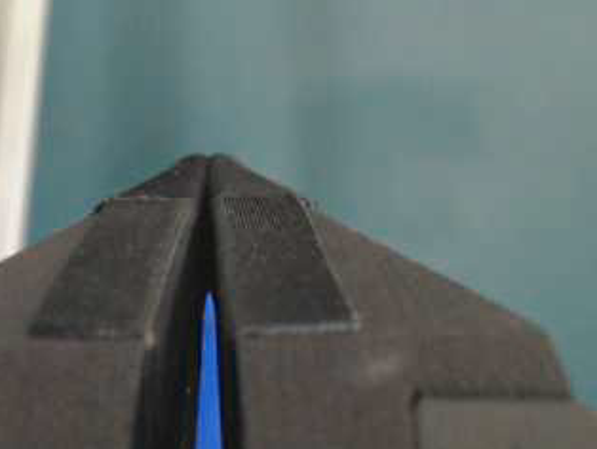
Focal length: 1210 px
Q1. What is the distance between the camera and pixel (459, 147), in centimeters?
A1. 51.3

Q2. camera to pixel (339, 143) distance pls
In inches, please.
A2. 19.8

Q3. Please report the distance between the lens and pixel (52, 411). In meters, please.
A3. 0.090

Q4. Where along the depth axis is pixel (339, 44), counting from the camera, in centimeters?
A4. 53.9

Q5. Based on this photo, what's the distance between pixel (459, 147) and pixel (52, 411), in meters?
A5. 0.434

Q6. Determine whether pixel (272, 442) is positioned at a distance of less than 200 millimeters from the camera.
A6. yes

